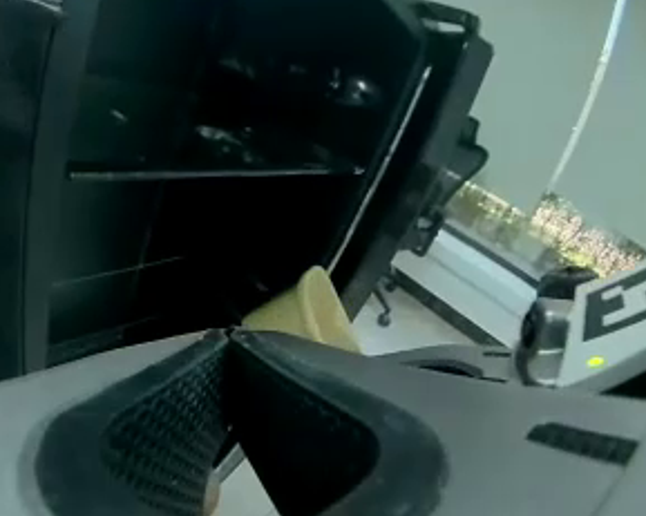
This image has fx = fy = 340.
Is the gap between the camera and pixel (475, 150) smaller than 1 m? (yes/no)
no
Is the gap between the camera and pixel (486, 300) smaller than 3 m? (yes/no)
yes
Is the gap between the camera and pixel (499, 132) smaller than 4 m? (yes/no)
yes
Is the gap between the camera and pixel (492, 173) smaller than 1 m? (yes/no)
no
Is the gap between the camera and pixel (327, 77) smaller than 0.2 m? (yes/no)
no
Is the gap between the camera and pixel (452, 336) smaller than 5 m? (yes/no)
yes
